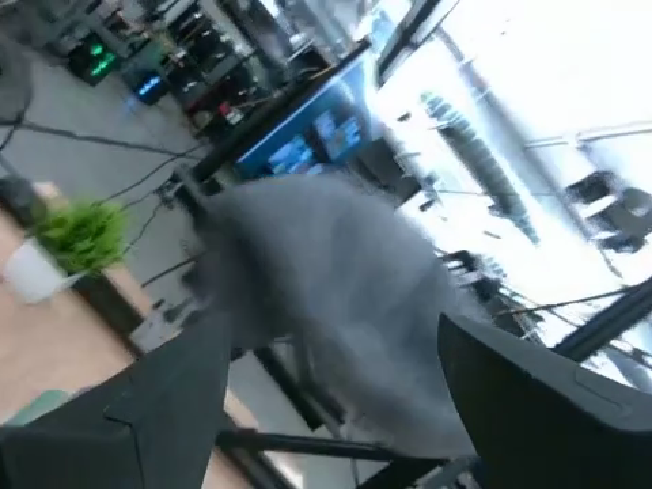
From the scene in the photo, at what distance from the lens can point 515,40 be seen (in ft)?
11.324

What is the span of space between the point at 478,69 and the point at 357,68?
11.221 feet

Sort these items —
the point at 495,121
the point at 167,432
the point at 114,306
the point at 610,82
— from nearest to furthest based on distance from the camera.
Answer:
the point at 167,432, the point at 114,306, the point at 610,82, the point at 495,121

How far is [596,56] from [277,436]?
3.357 meters

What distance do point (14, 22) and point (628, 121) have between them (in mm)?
5251

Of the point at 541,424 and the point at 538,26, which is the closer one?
the point at 541,424

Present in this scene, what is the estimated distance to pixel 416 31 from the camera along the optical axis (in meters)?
2.947

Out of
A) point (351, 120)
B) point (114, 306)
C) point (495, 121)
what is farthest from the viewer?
point (495, 121)

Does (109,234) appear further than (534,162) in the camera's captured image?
No

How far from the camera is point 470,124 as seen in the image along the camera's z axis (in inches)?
171.15

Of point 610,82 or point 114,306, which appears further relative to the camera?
point 610,82

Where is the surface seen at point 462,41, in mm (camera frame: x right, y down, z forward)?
(1165, -1749, 3898)

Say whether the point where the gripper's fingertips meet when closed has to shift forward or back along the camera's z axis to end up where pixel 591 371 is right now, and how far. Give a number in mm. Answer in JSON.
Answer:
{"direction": "back", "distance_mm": 35}

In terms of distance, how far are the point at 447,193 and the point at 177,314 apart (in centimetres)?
411.2

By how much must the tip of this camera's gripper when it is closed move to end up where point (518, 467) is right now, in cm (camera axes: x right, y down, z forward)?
(3.3, 1.9, -3.1)

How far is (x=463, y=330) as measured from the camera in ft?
0.313

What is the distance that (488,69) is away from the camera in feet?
12.900

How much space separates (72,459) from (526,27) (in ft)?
12.711

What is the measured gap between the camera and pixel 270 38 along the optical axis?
13.946ft

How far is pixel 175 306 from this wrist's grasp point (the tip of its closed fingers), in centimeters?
74.8

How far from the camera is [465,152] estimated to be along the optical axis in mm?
4439

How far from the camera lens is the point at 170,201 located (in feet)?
3.805

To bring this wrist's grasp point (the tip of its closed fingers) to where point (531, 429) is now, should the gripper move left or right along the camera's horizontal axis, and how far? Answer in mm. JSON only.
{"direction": "right", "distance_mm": 33}

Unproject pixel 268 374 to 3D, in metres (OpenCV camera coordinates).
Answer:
(-0.150, 0.332, 1.115)

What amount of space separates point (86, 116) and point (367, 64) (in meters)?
3.769

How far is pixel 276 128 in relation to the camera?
106.4 centimetres

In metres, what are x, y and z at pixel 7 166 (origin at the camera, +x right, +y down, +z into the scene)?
(-1.764, -0.434, 2.280)
